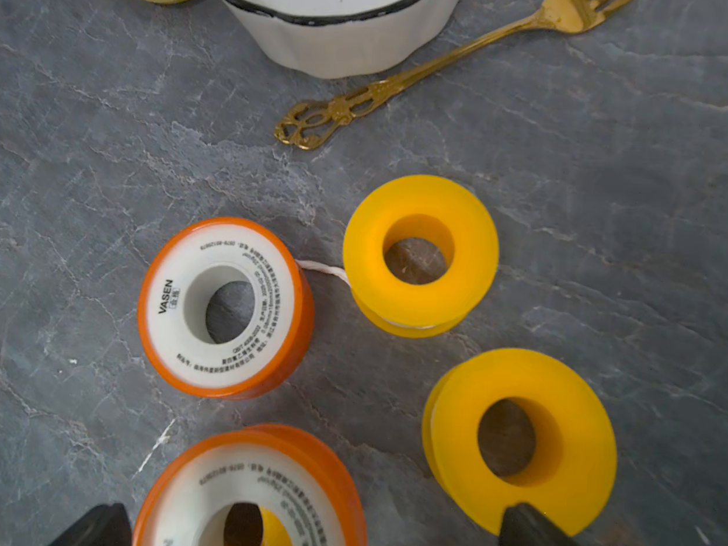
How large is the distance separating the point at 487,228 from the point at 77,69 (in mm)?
245

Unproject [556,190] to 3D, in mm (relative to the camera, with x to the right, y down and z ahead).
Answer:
(82, -33, 187)

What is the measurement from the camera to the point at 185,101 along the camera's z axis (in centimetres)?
21.0

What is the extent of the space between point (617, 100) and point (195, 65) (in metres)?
0.210

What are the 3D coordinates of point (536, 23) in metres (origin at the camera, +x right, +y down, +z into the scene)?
(0.080, -0.109, 0.207)

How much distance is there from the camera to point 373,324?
17.3 centimetres

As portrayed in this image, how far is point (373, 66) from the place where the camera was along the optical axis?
0.197 m

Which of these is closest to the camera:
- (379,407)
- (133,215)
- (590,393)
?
(590,393)

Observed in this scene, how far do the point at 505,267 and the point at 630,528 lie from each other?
9.9 cm

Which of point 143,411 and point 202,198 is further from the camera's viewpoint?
point 202,198

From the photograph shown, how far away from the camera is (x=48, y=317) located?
0.178 meters

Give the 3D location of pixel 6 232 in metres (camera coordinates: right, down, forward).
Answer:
(-0.196, -0.021, 0.192)

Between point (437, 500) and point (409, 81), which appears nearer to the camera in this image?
point (437, 500)

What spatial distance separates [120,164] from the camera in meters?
0.201

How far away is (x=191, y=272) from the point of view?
0.514ft

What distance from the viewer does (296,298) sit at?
0.495 ft

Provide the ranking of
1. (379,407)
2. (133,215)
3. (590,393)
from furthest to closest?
(133,215) > (379,407) > (590,393)

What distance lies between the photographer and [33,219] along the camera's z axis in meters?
0.194

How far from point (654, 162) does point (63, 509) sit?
295 mm

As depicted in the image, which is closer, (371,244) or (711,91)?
(371,244)

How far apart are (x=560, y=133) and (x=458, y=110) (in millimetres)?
46

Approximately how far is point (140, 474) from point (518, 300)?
178 mm

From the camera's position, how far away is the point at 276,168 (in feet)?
0.642
